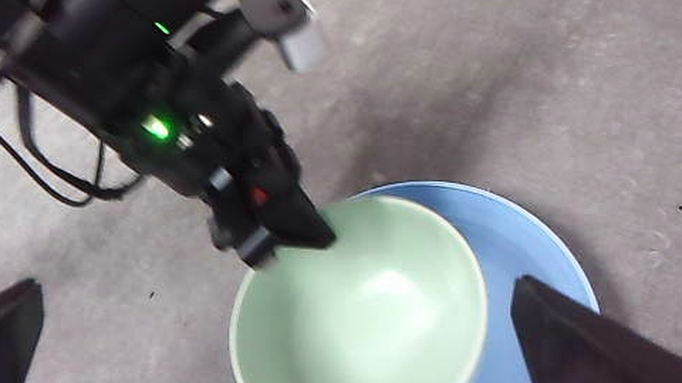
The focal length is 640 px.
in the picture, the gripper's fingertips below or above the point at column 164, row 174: below
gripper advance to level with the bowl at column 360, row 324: 20 centimetres
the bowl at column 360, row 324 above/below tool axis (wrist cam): 16 centimetres down
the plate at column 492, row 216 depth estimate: 38 centimetres
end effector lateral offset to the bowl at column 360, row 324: 5 centimetres right
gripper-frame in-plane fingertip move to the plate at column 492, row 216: 13 centimetres right; 10 centimetres down
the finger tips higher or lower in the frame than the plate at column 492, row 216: lower
